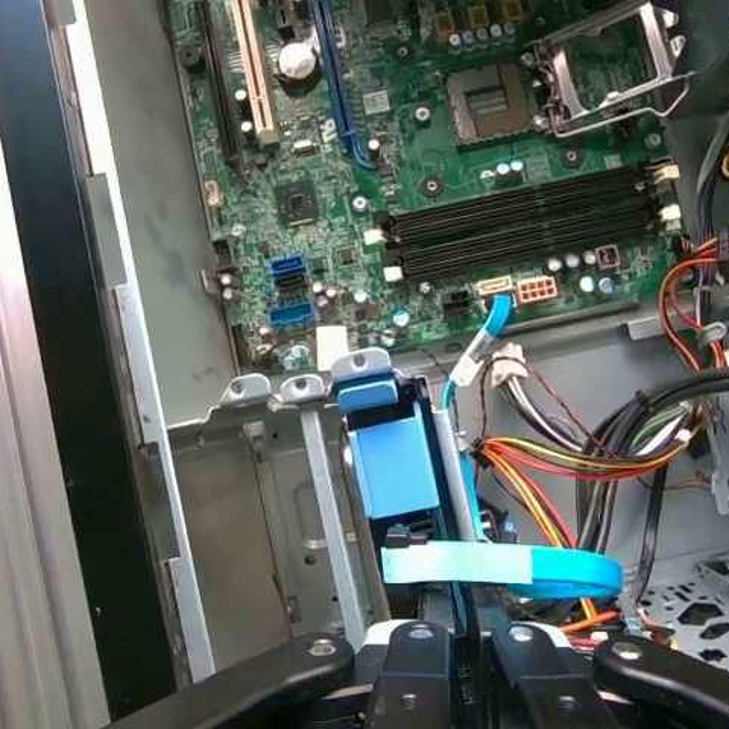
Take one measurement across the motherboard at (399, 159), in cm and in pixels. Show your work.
Physical size ≈ 24.4 cm
Edge pixels: (204, 191), (658, 117)
Size in the image = √((658 - 204)² + (191 - 117)²) = 460 px
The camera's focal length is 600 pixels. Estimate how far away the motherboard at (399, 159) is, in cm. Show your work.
Depth = focal length · physical size / size in the image = 600 · 24.4 / 460 = 31.8 cm
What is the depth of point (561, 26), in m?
0.319
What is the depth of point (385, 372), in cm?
17.4
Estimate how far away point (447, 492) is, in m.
0.180
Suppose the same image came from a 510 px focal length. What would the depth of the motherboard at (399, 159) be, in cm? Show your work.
Depth = focal length · physical size / size in the image = 510 · 24.4 / 460 = 27.1 cm
